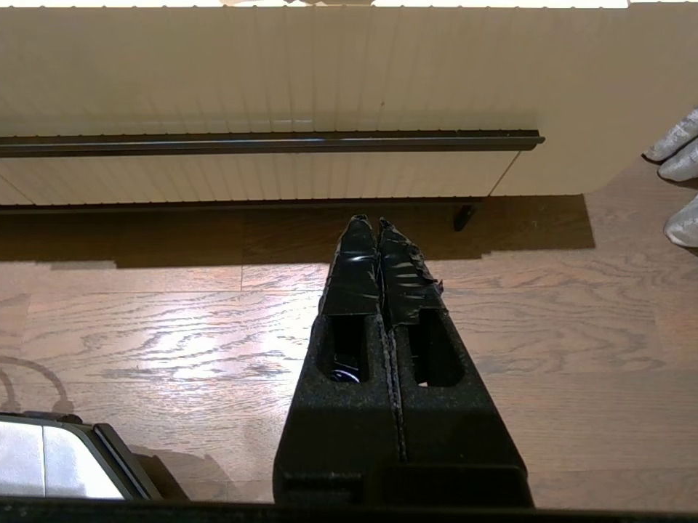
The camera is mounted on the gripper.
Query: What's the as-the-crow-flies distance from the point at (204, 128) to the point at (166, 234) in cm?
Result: approx. 30.3 centimeters
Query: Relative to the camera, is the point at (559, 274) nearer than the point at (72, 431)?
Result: nope
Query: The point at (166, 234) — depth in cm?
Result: approx. 71.0 centimeters
